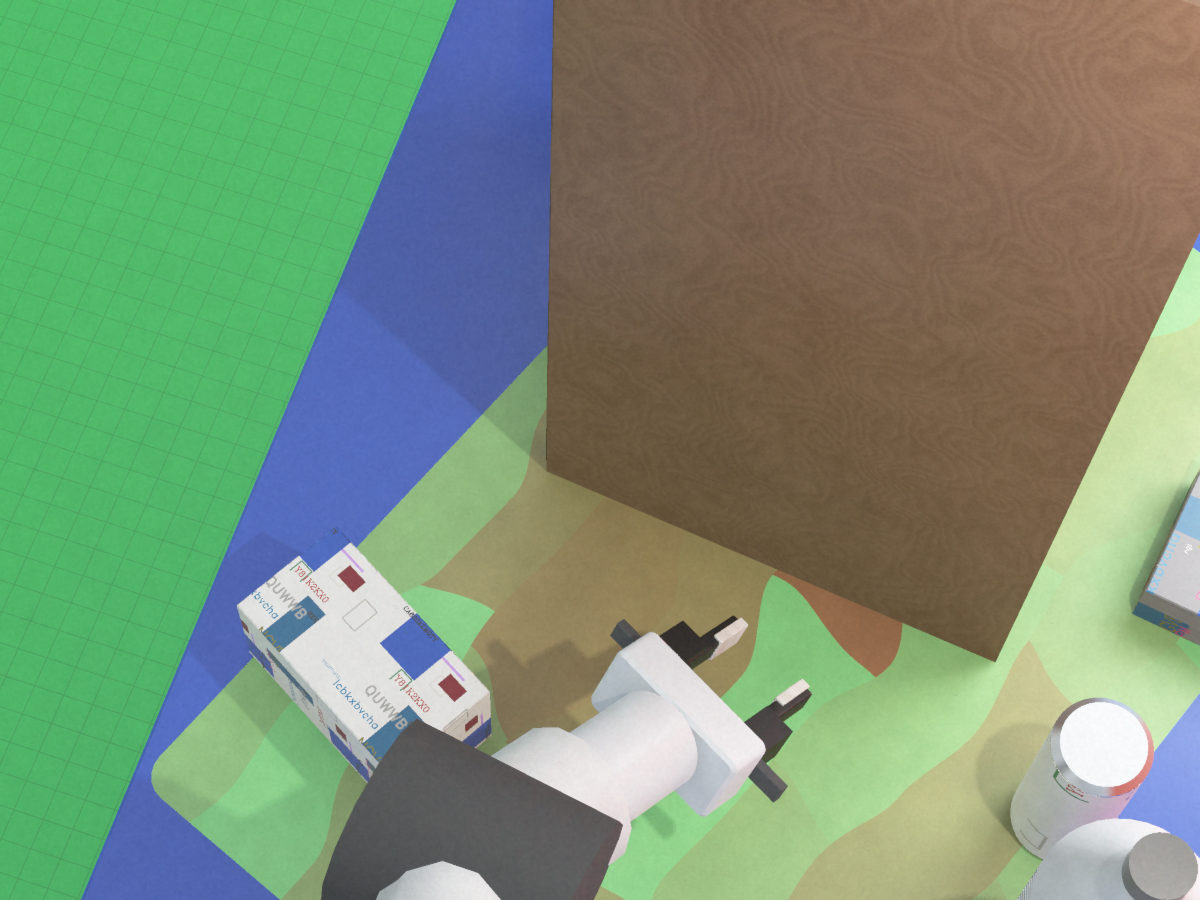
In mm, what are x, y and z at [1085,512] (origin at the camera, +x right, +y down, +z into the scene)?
(283, 36, 1564)

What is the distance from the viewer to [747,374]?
1344mm

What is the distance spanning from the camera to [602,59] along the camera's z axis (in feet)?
3.749

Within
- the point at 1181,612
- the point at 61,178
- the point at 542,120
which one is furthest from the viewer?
the point at 61,178

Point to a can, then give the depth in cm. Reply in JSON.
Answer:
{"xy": [1081, 772], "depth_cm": 136.0}

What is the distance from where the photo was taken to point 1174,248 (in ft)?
3.541

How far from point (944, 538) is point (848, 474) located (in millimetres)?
64

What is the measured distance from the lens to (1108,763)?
4.468ft

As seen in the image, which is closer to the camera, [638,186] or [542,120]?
[638,186]

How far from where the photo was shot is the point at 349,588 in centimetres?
145.2

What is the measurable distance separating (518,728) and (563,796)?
0.872 ft

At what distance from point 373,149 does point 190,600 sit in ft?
1.595

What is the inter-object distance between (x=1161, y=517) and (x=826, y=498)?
24.6cm

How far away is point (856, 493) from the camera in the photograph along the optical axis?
1409 millimetres

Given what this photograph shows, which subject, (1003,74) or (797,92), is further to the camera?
(797,92)

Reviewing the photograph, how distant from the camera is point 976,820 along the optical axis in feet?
4.878

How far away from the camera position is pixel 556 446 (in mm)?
1528

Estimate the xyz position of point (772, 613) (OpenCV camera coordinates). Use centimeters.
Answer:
(9.9, 9.4, 153.4)
